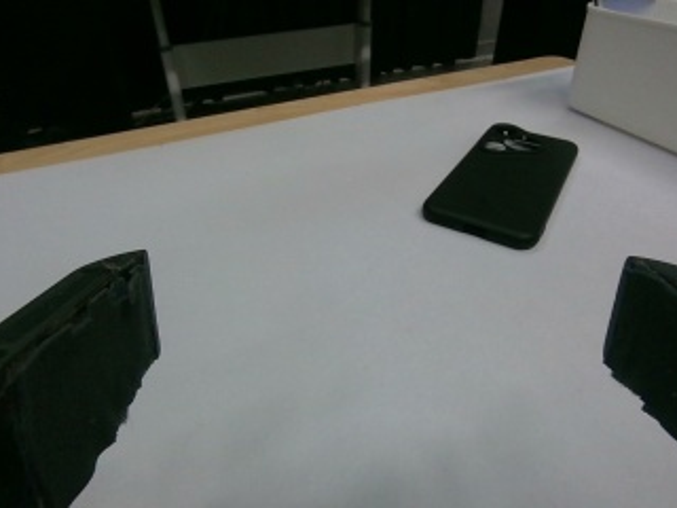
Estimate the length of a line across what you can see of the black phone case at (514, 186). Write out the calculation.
Actual span ~ 7.3 cm
Endpoints: (456, 167), (554, 199)
Span in pixels = sqrt((554 - 456)**2 + (199 - 167)**2) = 103 px
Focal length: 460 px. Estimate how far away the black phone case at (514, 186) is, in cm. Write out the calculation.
Depth = focal length * actual span / span in pixels = 460 * 7.3 / 103 = 32.6 cm
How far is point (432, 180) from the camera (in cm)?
35.2
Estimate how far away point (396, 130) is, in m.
0.43
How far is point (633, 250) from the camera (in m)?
0.28
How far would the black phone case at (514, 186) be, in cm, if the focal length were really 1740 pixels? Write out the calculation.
Depth = focal length * actual span / span in pixels = 1740 * 7.3 / 103 = 123.3 cm
